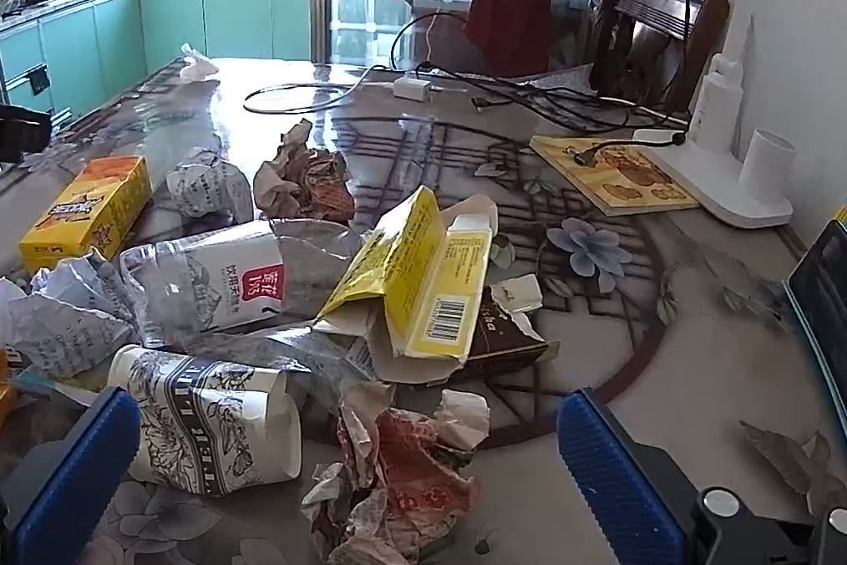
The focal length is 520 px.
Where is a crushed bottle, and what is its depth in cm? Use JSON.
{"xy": [223, 281], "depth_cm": 26.8}
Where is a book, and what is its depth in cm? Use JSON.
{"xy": [614, 172], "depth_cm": 47.8}
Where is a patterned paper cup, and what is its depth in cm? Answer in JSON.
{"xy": [214, 424], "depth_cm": 20.1}
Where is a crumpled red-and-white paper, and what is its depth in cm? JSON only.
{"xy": [397, 490], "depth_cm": 18.0}
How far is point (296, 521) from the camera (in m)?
0.204
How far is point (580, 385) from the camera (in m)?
0.267
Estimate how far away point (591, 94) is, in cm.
75.7
